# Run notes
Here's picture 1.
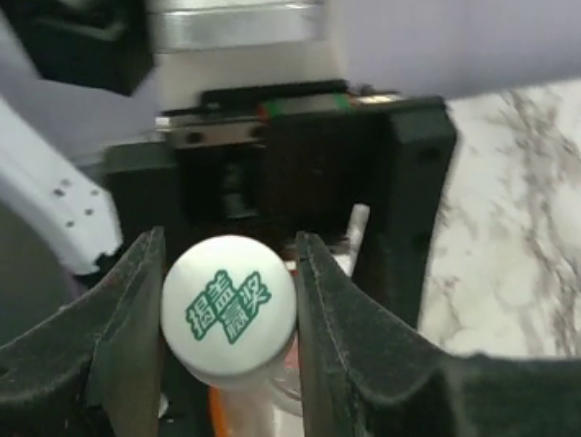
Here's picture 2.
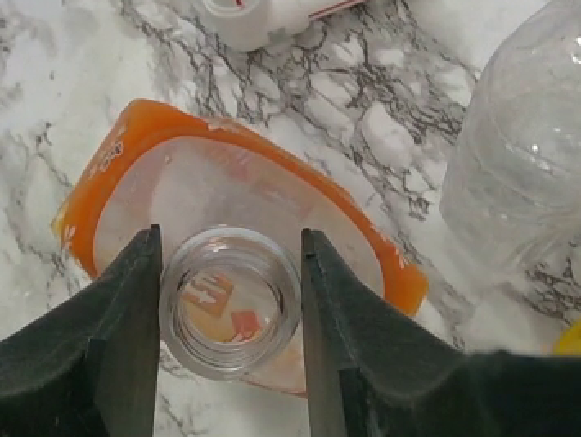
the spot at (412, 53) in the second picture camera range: 36 cm
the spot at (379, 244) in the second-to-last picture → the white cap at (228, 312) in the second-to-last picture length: 10 cm
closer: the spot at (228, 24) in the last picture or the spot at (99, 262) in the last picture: The spot at (99, 262) in the last picture
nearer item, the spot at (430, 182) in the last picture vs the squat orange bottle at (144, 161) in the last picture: The squat orange bottle at (144, 161) in the last picture
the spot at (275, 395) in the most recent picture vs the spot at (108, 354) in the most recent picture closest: The spot at (108, 354) in the most recent picture
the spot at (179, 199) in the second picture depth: 17 cm
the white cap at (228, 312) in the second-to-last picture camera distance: 12 cm
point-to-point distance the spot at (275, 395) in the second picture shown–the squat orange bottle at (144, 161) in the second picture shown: 18 cm
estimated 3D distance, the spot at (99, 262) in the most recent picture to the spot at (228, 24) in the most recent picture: 19 cm
